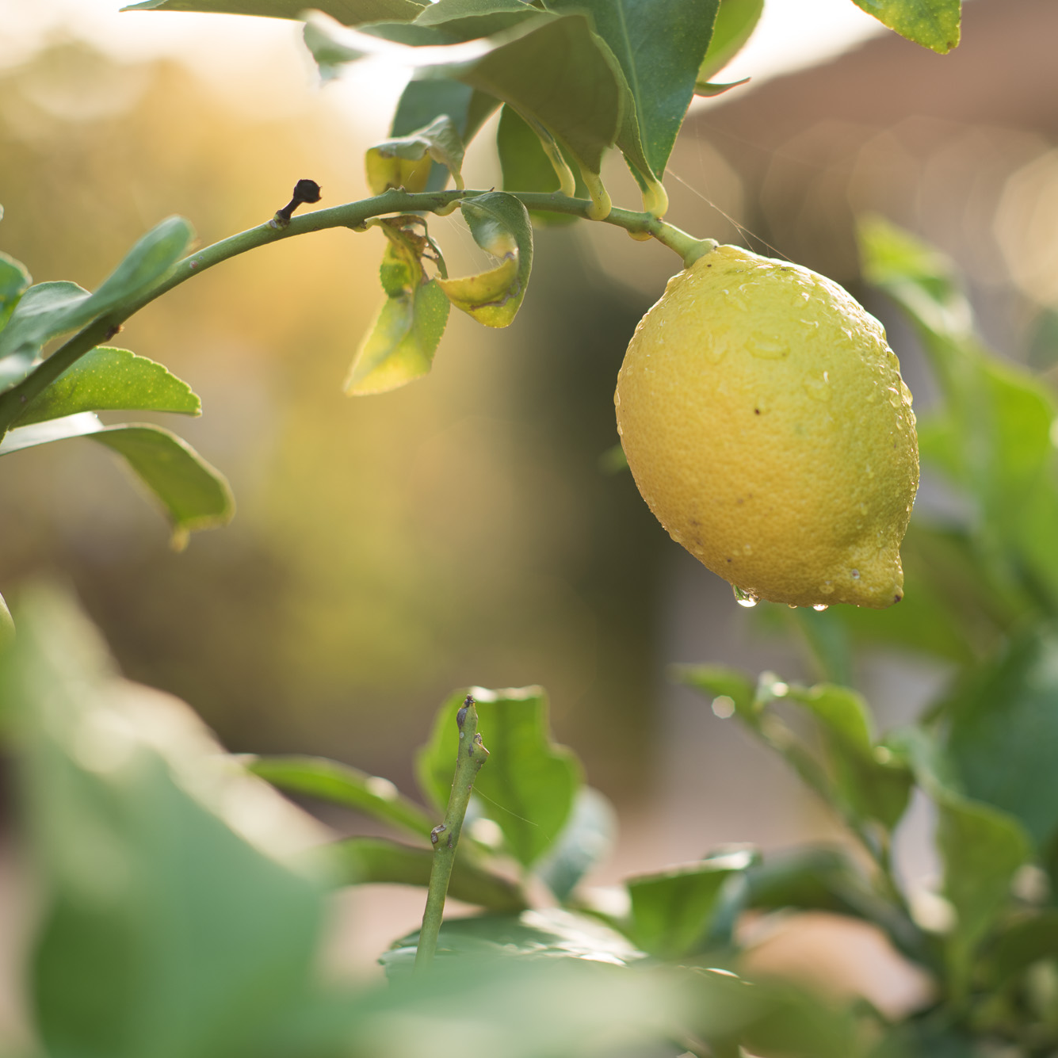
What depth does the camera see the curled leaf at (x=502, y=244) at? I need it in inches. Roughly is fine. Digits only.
12
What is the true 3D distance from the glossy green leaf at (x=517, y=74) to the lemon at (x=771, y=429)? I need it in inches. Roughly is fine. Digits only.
4
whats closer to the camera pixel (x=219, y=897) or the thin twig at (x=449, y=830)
pixel (x=219, y=897)
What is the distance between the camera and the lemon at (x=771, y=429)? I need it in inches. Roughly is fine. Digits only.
13
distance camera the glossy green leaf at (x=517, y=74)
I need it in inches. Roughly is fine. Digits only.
11
